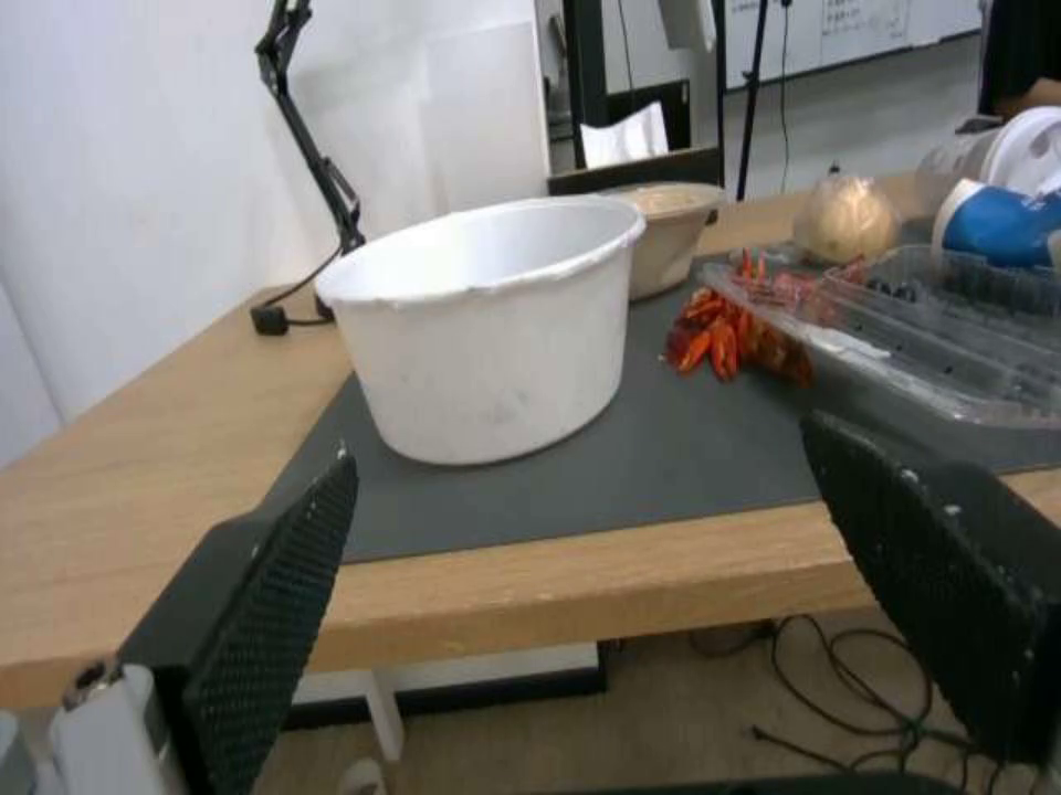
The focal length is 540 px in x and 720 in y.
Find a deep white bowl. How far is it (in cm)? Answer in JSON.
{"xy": [486, 327], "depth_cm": 29.4}
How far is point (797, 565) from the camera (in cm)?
23.4
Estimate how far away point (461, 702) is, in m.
1.154
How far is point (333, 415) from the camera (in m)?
0.439
